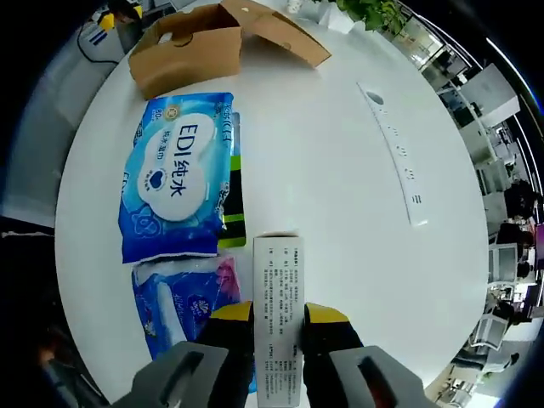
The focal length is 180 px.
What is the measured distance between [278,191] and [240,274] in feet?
0.297

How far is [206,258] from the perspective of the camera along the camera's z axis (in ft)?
0.388

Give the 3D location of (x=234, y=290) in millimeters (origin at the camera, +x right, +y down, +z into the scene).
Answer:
(-32, 50, 117)

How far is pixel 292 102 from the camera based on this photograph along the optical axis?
0.212m

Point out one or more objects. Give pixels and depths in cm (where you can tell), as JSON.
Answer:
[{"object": "slim white printed pack", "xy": [276, 272], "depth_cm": 9.2}, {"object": "blue wipes pack", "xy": [174, 174], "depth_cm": 13.2}, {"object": "shoe box", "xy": [200, 38]}, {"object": "table", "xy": [340, 255], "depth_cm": 18.3}, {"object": "long white strip", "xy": [395, 154], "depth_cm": 23.4}]

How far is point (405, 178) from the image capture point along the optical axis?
0.228 metres

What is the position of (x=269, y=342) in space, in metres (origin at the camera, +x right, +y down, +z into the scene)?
(-0.005, 0.066, 0.081)

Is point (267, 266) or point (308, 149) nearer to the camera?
point (267, 266)

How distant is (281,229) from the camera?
0.176m

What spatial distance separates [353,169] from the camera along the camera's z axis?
207 mm

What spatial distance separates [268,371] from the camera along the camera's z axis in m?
0.075

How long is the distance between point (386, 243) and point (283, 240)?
6.63 inches

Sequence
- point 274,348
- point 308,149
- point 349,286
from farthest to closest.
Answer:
point 308,149 > point 349,286 > point 274,348

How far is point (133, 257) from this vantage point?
4.41 inches

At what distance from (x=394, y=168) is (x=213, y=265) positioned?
27.1cm

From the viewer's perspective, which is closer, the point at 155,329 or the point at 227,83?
the point at 155,329

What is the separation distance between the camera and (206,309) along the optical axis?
103 mm

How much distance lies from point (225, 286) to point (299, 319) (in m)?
0.057
